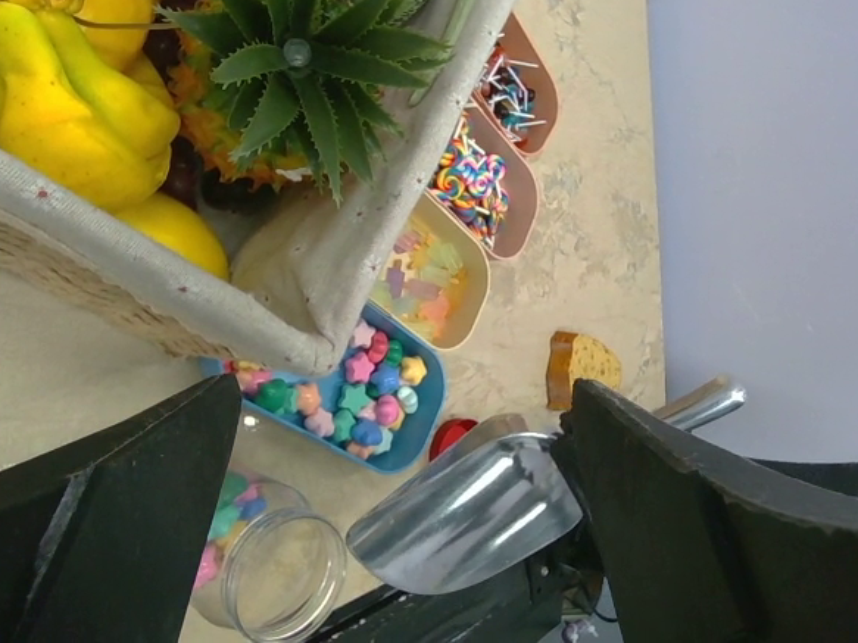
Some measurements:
If I widen the canvas only on the side where the pink star-shaped candy at (358, 367) lies relative to the gripper, do I extend the right or left edge?
Left

Would a small pan to the right move the pineapple at (283, 75) closer to the edge of the picture?
Yes

From the camera's view, does putting your hand on the right side of the shiny metal scoop at (492, 502) and pushing move the shiny metal scoop at (492, 502) toward the pink star-shaped candy at (358, 367)?
Yes

Which side should I shove the pineapple at (283, 75) from, right or left, so it slides out of the frame across the more distant side edge?
Left

